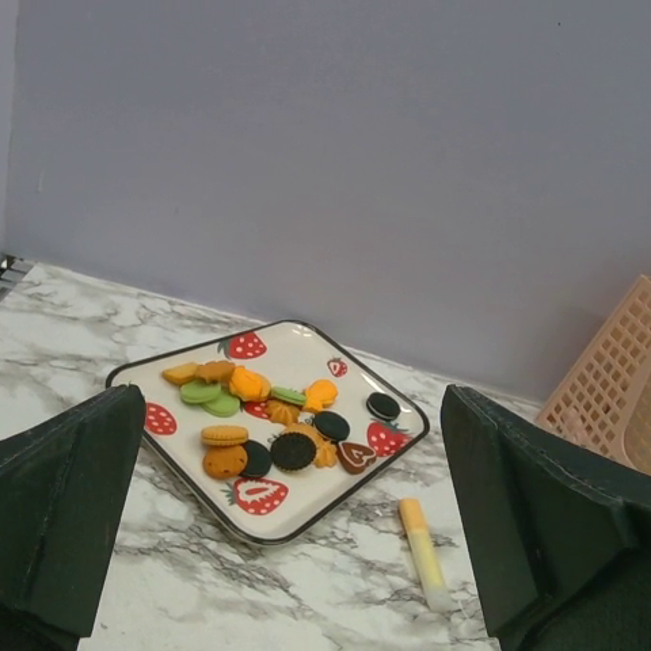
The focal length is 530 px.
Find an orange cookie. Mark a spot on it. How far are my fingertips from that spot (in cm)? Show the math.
Where the fingertips would meet: at (290, 399), depth ≈ 14.9 cm
Orange cookie: at (224, 461), depth ≈ 51.7 cm
Ahead = object depth - fingertip depth = 51.7 - 14.9 = 36.8 cm
Right of the fingertips ≈ -8.1 cm
Down from the fingertips ≈ 10.7 cm
Distance = sqrt(ahead^2 + right^2 + down^2) = sqrt(36.8^2 + (-8.1)^2 + 10.7^2) = 39.2 cm
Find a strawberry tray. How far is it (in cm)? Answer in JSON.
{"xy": [270, 509], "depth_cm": 50.9}
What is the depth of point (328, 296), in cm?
79.0
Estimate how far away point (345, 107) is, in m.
0.65
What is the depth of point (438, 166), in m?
0.69
